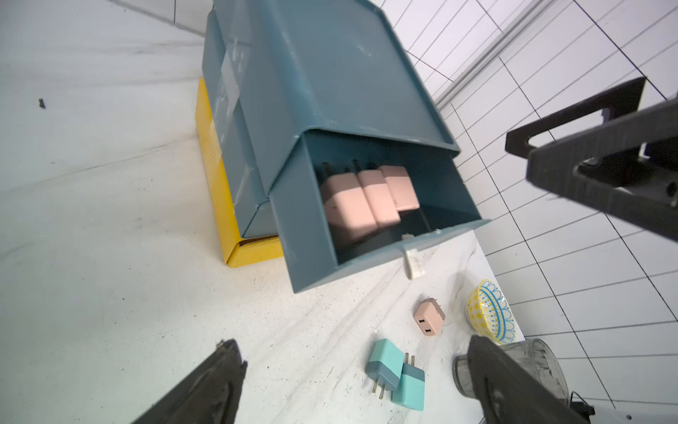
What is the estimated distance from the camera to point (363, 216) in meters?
0.172

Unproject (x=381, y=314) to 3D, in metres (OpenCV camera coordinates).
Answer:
(0.051, 0.154, 0.383)

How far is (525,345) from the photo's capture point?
0.352 m

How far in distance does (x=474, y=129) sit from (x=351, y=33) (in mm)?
668

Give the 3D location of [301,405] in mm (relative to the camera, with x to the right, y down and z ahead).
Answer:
(-54, 201, 265)

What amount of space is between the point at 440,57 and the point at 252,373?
78.8 cm

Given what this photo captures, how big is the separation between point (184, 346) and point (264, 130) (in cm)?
21.0

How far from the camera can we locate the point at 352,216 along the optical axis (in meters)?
0.168

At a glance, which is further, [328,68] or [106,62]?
[106,62]

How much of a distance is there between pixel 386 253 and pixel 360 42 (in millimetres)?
185

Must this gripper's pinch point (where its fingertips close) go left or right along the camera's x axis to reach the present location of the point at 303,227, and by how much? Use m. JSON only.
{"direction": "left", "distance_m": 0.027}

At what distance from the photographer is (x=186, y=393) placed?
0.065 meters

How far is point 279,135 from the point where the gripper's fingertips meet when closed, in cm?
11.8

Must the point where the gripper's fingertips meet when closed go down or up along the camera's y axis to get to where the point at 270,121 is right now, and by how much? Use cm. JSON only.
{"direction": "up", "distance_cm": 10.7}

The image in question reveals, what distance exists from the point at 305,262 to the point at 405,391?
0.926ft

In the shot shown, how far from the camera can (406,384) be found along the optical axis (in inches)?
12.60

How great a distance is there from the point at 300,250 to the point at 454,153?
0.183 m

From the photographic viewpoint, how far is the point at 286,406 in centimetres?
25.6

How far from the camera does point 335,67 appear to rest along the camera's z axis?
17.3cm

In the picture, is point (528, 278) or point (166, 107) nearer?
point (166, 107)

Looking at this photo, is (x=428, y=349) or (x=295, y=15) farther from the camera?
(x=428, y=349)

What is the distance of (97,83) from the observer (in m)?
0.281

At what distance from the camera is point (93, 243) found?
8.68 inches

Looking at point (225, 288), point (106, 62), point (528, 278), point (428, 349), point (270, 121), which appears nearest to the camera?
point (270, 121)

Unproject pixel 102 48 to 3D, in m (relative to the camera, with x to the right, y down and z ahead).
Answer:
(-0.315, -0.195, 0.302)

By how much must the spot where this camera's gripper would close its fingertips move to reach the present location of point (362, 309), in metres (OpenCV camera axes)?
(0.020, 0.089, 0.270)

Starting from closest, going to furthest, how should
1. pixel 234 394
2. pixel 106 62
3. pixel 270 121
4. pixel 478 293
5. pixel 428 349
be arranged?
pixel 234 394, pixel 270 121, pixel 106 62, pixel 428 349, pixel 478 293
